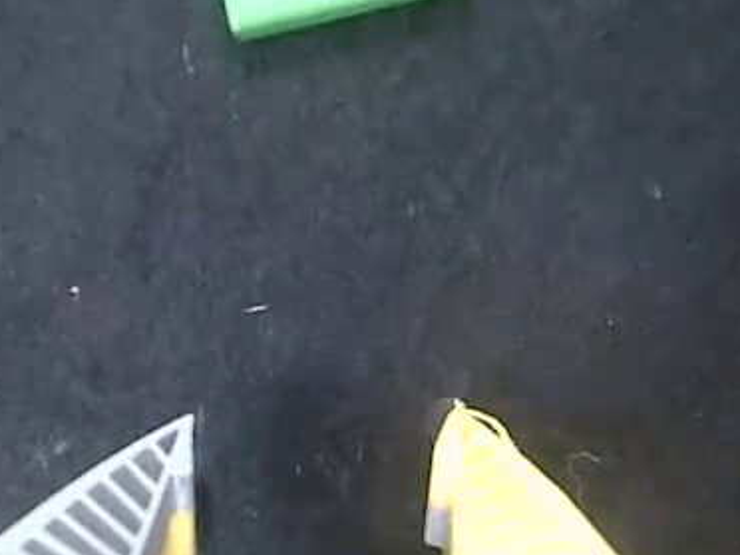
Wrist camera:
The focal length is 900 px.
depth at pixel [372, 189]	13 cm.
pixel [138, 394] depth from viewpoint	13 cm.
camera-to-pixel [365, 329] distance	14 cm.
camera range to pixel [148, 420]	14 cm.
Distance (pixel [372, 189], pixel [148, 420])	5 cm.
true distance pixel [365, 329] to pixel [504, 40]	5 cm.
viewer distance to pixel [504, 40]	13 cm.
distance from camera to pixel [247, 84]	13 cm.
